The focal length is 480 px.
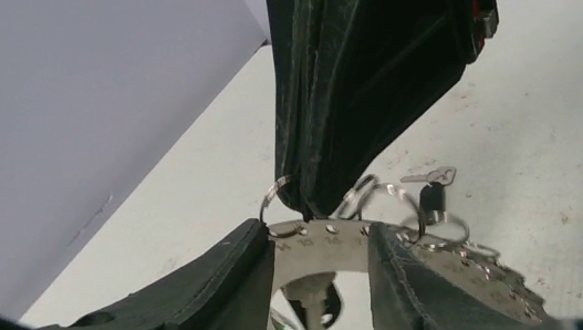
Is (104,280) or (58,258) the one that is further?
(58,258)

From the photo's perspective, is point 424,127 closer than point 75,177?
Yes

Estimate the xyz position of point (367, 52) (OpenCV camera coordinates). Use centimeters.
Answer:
(2.3, -3.4, 14.3)

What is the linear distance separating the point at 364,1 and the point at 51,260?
70.2 cm

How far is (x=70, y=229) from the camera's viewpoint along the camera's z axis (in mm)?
728

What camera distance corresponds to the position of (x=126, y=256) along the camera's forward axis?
2.003ft

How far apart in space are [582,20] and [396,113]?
0.457 metres

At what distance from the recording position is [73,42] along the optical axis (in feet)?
2.388

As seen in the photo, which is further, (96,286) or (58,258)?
(58,258)

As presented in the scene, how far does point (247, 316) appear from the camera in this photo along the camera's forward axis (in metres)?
0.110

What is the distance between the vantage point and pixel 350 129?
5.75 inches

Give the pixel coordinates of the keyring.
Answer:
[322, 256]

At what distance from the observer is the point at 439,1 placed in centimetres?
15.4

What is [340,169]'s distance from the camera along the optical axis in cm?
14.6

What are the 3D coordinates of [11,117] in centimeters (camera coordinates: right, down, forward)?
(-36.9, -6.2, 66.6)

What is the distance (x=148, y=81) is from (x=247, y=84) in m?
0.163

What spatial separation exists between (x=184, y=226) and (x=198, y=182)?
8.6cm

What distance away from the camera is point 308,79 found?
14.8cm

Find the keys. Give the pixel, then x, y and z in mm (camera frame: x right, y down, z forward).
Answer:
(431, 196), at (123, 28, 409)
